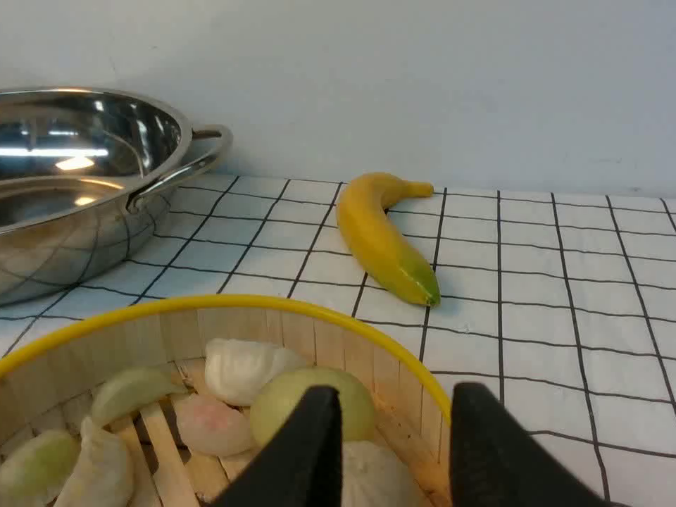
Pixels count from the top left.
### How far is it from the point at (114, 322) over to the point at (75, 113)?
Options: 317 mm | 635 mm
317 mm

### Next: the point at (476, 341) or the point at (290, 205), which is closer to the camera?
Options: the point at (476, 341) | the point at (290, 205)
the point at (476, 341)

### what is distance of the point at (75, 113) to the camera
Options: 997 mm | 575 mm
575 mm

### Which is the far one, the point at (115, 306) or the point at (519, 218)?
Options: the point at (519, 218) | the point at (115, 306)
the point at (519, 218)

